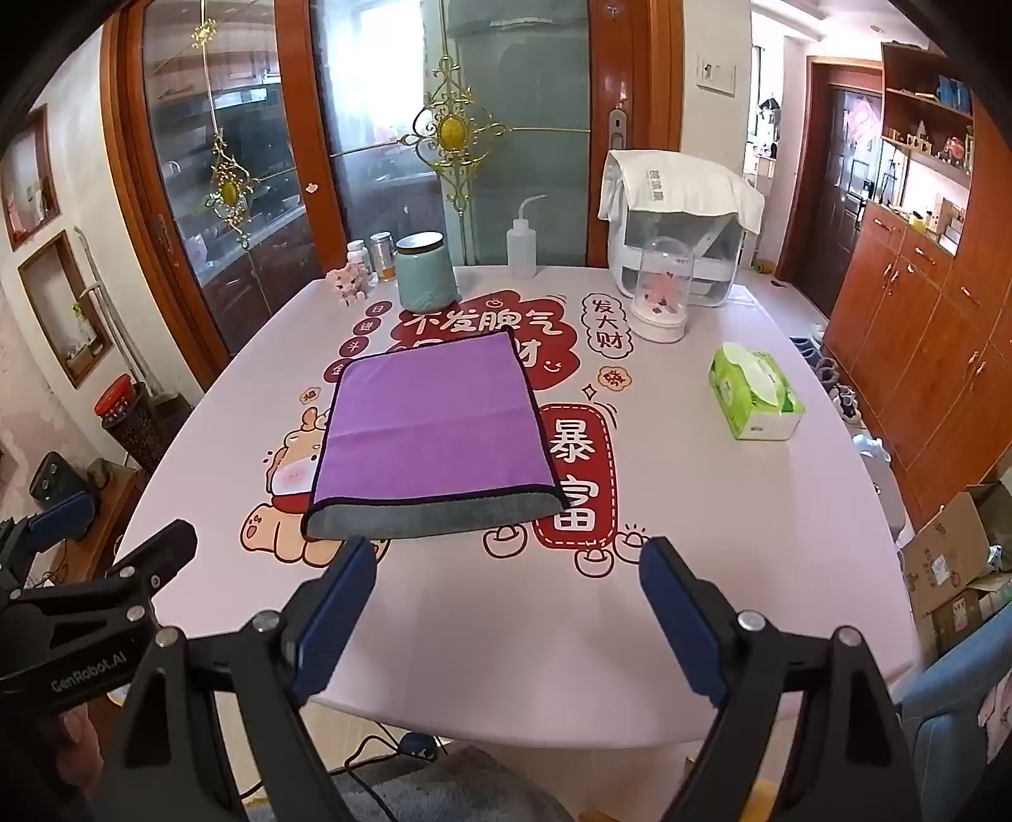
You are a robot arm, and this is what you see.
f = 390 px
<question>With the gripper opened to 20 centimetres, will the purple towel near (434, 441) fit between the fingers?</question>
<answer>no</answer>
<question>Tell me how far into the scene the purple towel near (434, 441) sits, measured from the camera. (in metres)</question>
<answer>0.477 metres</answer>
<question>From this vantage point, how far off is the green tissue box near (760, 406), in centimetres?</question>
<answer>41.9 centimetres</answer>
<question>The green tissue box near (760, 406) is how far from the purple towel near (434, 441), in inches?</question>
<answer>16.6 inches</answer>
